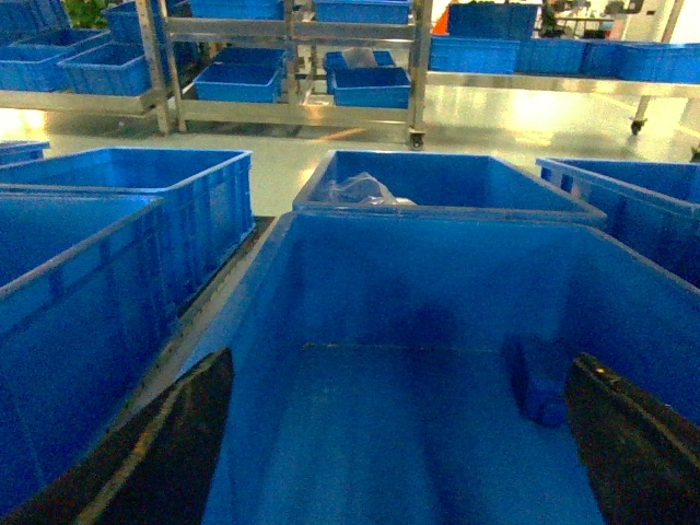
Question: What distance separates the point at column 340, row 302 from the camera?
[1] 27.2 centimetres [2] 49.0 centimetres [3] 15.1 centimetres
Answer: 2

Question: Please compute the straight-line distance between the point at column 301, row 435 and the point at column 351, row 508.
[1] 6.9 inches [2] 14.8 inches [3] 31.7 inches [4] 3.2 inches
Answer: 4

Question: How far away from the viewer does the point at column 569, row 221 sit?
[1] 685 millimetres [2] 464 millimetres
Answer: 2

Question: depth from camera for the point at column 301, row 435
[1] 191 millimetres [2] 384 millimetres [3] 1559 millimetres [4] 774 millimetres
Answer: 2

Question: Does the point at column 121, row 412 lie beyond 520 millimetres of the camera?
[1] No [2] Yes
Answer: 1

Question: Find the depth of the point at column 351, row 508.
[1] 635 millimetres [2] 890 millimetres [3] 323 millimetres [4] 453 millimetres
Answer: 3

